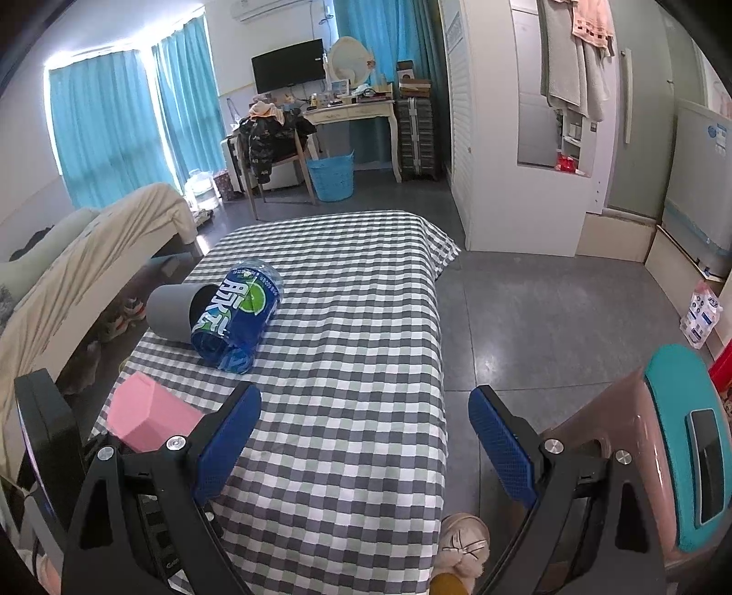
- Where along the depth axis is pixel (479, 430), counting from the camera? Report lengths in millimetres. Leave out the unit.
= 96
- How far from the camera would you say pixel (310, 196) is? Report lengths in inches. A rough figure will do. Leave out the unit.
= 77
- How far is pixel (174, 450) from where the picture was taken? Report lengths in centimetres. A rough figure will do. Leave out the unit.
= 6
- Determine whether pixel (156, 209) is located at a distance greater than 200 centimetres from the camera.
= no
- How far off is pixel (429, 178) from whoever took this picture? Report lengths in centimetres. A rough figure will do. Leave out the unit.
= 216
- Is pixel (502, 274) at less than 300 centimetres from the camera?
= yes
